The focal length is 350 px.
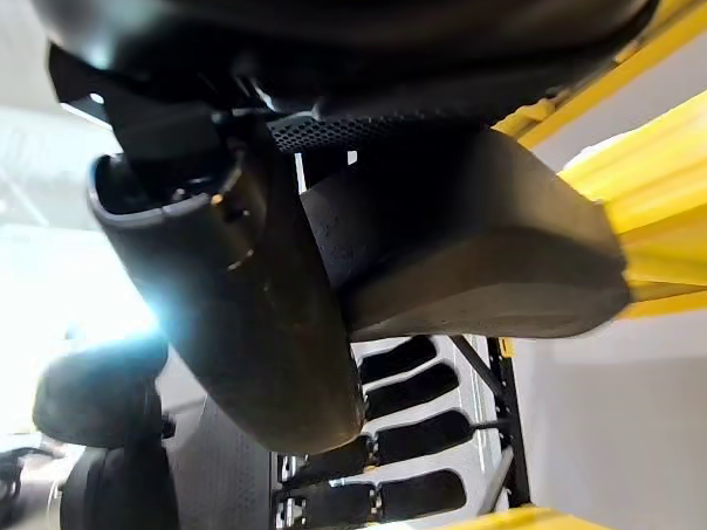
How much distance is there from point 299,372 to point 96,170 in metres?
0.052

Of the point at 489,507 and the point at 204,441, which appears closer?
the point at 204,441

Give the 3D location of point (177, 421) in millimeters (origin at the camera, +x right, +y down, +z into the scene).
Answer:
(-100, 89, 196)

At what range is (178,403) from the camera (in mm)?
199

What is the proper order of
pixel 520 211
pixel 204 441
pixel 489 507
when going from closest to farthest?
pixel 520 211, pixel 204 441, pixel 489 507

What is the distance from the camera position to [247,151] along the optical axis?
0.189 feet

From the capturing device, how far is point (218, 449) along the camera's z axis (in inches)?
7.72

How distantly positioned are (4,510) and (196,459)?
0.103 metres

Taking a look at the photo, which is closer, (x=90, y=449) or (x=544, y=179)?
(x=544, y=179)

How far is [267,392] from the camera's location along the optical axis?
7.6cm

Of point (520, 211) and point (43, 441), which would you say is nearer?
point (520, 211)

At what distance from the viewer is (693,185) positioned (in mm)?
135

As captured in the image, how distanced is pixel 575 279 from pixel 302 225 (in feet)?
0.243

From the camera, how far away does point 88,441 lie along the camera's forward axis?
0.156m

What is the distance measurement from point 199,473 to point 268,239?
0.191 metres

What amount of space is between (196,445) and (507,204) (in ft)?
0.666

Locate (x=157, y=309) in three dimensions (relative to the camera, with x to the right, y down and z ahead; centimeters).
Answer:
(-3.4, 0.8, 6.1)

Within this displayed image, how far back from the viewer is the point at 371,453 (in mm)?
175

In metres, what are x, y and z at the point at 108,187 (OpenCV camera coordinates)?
(-0.038, -0.012, 0.055)

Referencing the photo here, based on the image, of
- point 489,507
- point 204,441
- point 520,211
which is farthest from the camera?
point 489,507

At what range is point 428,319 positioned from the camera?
0.089m

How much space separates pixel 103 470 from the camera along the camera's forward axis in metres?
0.166

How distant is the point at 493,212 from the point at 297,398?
6.0 cm
